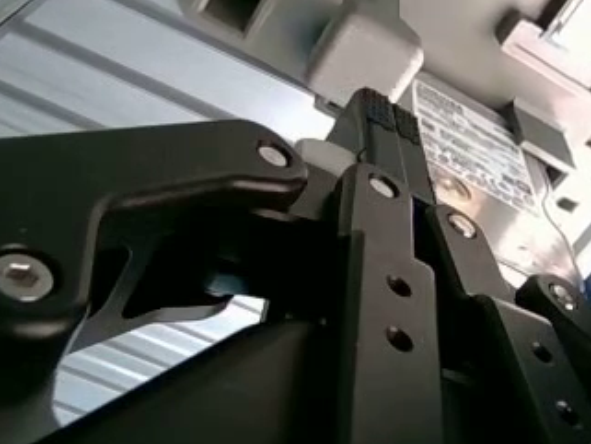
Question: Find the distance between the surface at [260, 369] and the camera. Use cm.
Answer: 8.1

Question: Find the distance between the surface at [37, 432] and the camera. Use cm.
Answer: 7.2

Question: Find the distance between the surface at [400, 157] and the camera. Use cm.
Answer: 14.3

